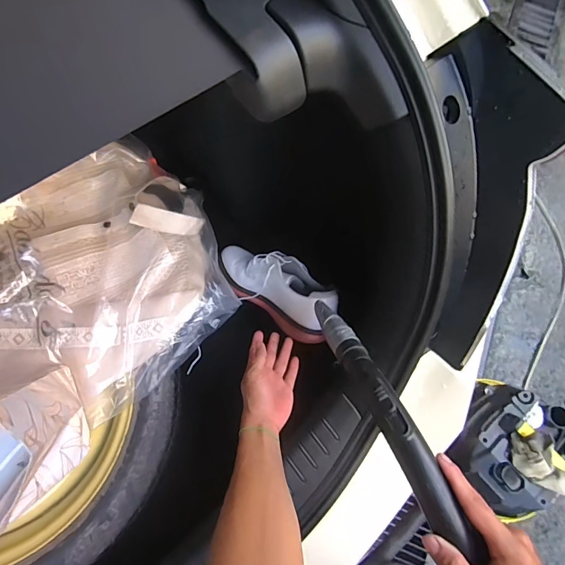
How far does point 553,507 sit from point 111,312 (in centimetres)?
140.7

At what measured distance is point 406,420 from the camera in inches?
15.34

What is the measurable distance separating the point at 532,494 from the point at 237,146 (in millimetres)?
904

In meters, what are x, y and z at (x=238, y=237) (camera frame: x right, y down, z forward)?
(-0.098, -0.095, 0.827)

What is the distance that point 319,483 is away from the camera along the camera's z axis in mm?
560

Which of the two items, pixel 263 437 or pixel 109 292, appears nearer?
pixel 263 437

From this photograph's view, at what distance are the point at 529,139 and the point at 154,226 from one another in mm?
573

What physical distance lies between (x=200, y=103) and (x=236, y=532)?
685mm

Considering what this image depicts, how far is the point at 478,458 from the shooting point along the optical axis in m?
0.839

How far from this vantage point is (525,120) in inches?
15.85

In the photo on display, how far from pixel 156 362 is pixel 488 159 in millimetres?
555

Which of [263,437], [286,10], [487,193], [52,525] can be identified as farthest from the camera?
[52,525]

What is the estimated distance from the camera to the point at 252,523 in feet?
1.262

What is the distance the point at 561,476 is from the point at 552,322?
30.97 inches

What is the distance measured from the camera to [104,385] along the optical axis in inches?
22.83

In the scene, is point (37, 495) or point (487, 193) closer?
point (487, 193)

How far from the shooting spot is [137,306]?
0.628 metres

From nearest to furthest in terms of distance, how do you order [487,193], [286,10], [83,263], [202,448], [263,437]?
[286,10] → [487,193] → [263,437] → [83,263] → [202,448]

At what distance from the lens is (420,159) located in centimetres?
41.6

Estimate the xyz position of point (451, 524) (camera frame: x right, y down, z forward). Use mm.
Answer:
(150, 218, 354)

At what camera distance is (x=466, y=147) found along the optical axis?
0.434 m

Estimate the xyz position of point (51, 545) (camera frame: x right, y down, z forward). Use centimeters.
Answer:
(-33.7, 38.1, 53.7)
